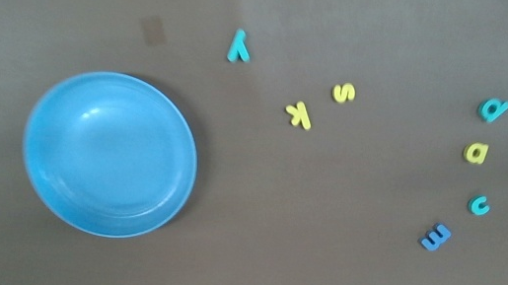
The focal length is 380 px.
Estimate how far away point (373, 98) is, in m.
0.457
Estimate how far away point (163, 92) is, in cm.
44.8
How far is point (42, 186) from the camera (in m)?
0.452
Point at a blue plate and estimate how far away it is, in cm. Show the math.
Location: (109, 152)
Edge pixels: (47, 92), (172, 217)
Span in the image = sqrt((172 - 47)^2 + (217 - 92)^2) = 177 px
Physical span: about 19.8 cm
Distance from the camera = focal length * physical span / span in the image = 380 * 19.8 / 177 = 42.5 cm
